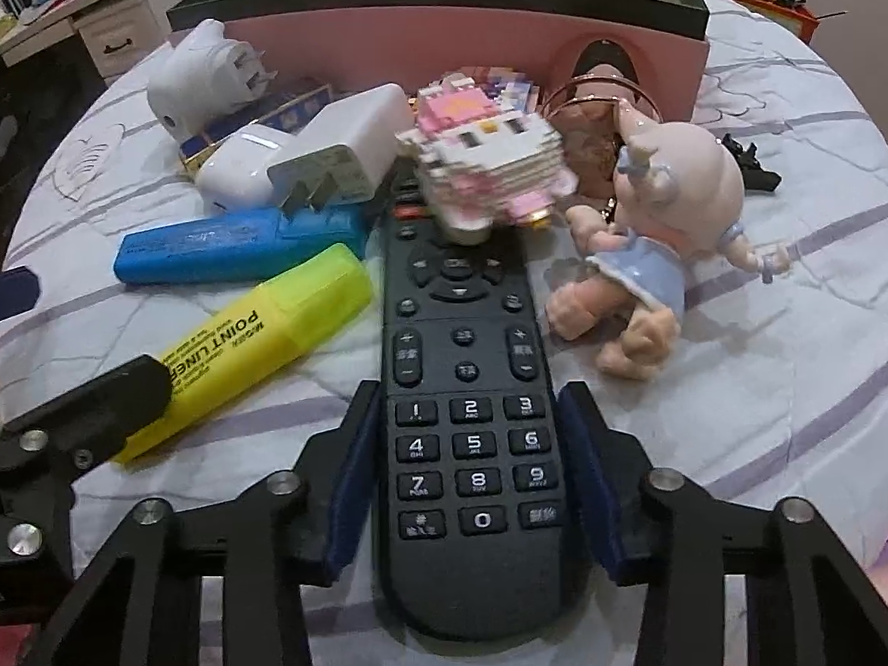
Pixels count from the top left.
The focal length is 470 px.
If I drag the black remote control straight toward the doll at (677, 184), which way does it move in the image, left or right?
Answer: Right.
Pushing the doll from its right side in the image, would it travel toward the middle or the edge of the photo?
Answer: The middle.
